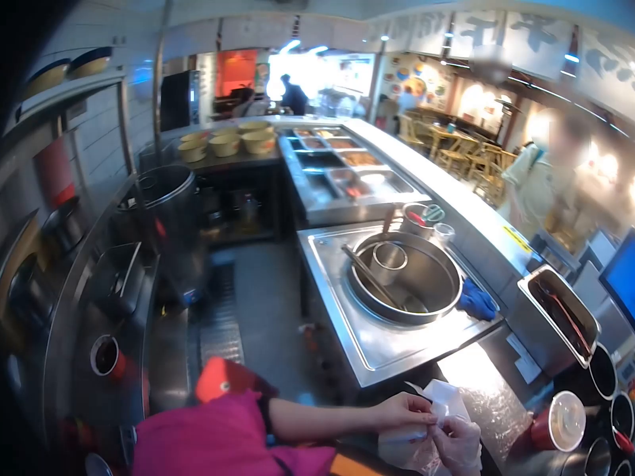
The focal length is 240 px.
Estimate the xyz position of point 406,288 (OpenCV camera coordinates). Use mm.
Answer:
(381, 217, 983)

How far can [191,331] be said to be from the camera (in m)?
1.449

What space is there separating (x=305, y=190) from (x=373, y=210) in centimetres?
34.7

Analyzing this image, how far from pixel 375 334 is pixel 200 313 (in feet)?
4.398

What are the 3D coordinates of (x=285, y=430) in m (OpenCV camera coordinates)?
(-0.057, 0.265, 0.259)

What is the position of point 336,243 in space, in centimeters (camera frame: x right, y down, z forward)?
(7.4, 2.0, 94.6)

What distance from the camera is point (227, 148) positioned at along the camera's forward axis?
1672 mm

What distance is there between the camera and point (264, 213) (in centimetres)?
190.6

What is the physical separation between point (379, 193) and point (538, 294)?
2.825ft

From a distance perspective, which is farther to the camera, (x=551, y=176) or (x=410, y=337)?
(x=551, y=176)

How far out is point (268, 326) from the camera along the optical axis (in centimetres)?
138.5

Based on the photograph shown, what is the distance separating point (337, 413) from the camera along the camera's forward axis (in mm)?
266

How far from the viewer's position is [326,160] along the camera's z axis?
1458 mm

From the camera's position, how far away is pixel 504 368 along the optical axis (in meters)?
0.411

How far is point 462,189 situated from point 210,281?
174.7 cm

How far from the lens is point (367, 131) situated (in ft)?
6.166

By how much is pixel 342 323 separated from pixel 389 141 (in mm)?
1482

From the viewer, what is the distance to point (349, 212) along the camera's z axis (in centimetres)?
112.8

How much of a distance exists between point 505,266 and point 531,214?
63.0 cm

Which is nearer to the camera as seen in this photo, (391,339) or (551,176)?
(391,339)
